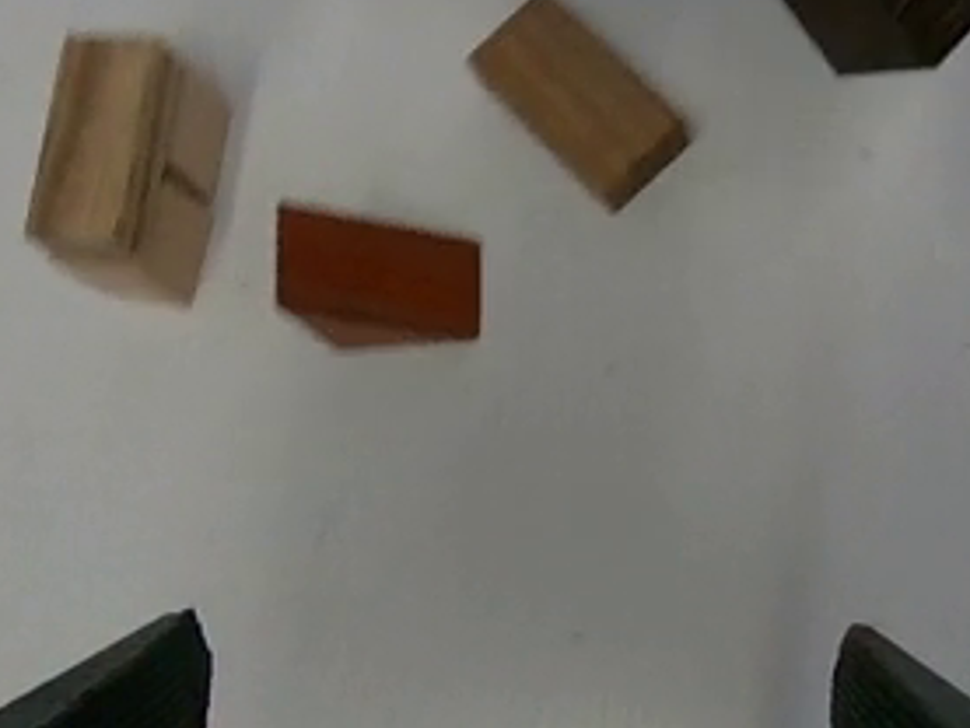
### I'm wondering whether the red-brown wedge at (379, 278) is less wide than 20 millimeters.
no

